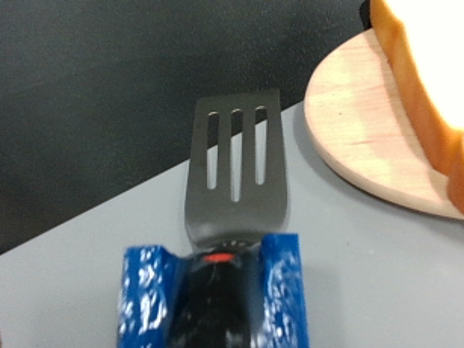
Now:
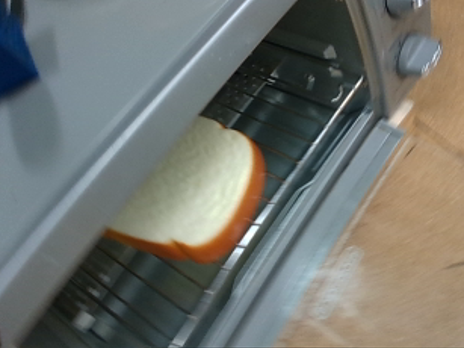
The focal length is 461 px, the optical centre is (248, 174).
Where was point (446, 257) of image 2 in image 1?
out of view
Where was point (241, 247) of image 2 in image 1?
out of view
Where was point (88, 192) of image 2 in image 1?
out of view
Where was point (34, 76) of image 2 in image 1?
out of view
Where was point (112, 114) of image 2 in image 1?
out of view
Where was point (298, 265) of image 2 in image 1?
out of view
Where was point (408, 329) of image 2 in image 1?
out of view
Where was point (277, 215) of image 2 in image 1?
out of view
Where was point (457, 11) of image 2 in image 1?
out of view
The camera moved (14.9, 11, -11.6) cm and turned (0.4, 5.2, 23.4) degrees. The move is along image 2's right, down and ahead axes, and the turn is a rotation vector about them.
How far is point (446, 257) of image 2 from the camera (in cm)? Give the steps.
Same point in image 1: out of view, so can't triangulate
Estimated depth ≈ 39.2 cm
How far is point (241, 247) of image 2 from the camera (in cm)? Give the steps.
Same point in image 1: out of view, so can't triangulate
Estimated depth ≈ 30.2 cm
